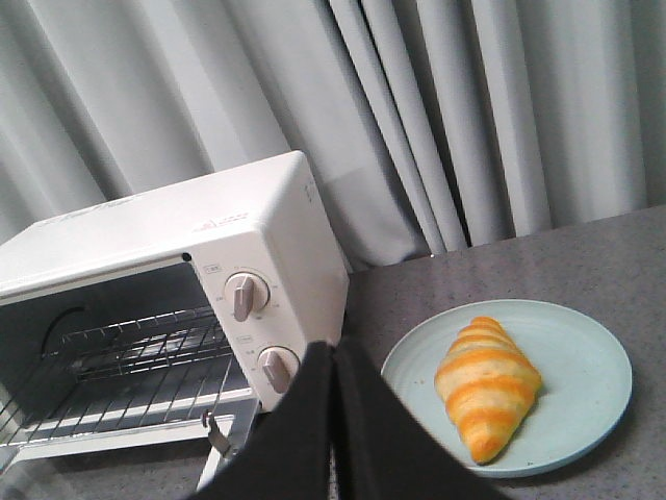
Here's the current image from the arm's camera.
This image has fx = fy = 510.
**I'm curious how wide the bread is.
[a] 167 millimetres
[b] 77 millimetres**
b

**I'd like to know the distance between the oven @ x=292, y=240 and the plate @ x=583, y=365.
[a] 156 millimetres
[b] 264 millimetres**
b

**Can you tell how far the oven is from the camera?
[a] 443 millimetres
[b] 315 millimetres**
a

**How much distance separates the camera from the bread?
[a] 390 millimetres
[b] 643 millimetres**
a

**Find the depth of the plate.
[a] 293 millimetres
[b] 426 millimetres**
b

